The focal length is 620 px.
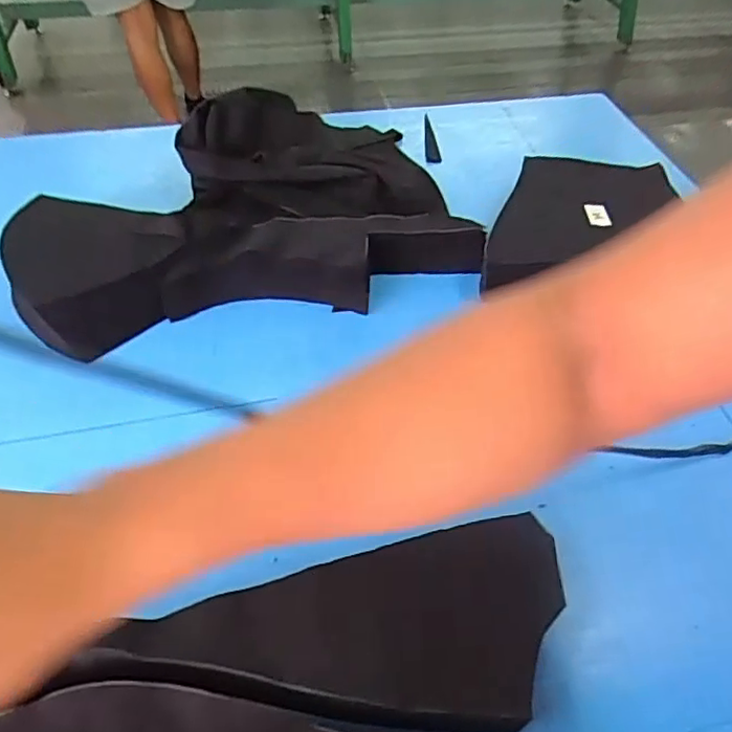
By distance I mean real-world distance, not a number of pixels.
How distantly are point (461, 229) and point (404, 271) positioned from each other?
0.084 m

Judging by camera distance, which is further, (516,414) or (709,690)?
(709,690)

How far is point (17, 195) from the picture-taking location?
89.2cm

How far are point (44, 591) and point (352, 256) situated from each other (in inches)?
20.21

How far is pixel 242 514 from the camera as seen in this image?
10.33 inches

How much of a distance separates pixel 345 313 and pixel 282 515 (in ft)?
1.455

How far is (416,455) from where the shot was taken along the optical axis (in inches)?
11.55

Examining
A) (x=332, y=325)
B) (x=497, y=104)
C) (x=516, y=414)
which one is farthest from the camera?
(x=497, y=104)

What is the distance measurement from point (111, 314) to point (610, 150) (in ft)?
2.640

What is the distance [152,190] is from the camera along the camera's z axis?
0.904m

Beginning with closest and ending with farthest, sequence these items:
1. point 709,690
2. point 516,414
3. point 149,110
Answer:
1. point 516,414
2. point 709,690
3. point 149,110

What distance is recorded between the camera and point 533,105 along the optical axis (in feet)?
3.254

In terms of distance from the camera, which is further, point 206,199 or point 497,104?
point 497,104

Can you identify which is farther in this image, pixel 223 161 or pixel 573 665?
pixel 223 161

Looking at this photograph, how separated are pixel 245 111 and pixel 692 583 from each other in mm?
748

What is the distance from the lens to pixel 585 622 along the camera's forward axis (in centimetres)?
47.8

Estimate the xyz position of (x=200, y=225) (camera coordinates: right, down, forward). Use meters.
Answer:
(-0.176, -0.152, 0.668)

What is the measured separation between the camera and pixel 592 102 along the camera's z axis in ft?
3.335

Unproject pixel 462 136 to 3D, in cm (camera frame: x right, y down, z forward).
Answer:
(15.0, -35.7, 93.5)

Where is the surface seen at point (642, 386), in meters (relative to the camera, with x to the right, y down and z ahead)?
(0.128, 0.009, 0.281)

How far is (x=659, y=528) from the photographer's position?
521 millimetres

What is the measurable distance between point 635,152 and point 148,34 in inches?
78.35

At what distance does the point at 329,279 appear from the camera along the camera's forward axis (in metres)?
0.688
